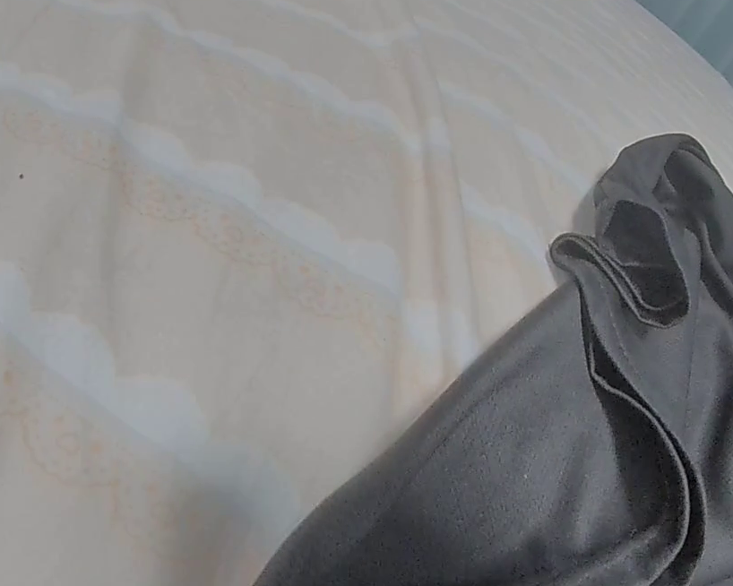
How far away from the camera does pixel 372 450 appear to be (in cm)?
11.4

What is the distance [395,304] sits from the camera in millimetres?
144

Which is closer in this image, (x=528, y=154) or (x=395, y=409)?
(x=395, y=409)

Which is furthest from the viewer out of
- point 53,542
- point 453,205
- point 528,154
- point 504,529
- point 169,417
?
point 528,154

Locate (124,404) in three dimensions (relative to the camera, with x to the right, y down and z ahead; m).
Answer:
(-0.056, 0.025, 0.096)

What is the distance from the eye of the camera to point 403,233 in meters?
0.163

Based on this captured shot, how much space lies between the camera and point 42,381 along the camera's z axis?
0.090 meters

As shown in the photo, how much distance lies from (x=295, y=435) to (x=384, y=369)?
33 millimetres

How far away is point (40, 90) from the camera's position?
145 mm

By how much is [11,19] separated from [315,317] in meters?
0.206

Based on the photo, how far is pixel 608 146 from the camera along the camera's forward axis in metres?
0.290

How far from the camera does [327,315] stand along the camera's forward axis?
13.2 cm

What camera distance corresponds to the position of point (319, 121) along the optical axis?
18.6 centimetres

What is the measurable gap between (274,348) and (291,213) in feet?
0.163

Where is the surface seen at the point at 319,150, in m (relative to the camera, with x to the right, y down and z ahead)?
(-0.015, -0.052, 0.174)

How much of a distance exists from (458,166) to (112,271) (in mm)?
143

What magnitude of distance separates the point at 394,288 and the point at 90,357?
3.55 inches

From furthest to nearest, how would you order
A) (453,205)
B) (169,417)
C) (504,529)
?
(453,205), (504,529), (169,417)

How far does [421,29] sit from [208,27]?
0.132 meters

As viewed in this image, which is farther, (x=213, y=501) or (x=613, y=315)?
(x=613, y=315)

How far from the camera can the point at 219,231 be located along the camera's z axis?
135mm

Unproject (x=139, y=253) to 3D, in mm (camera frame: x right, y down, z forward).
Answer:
(-62, -13, 121)

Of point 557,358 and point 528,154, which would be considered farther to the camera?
point 528,154
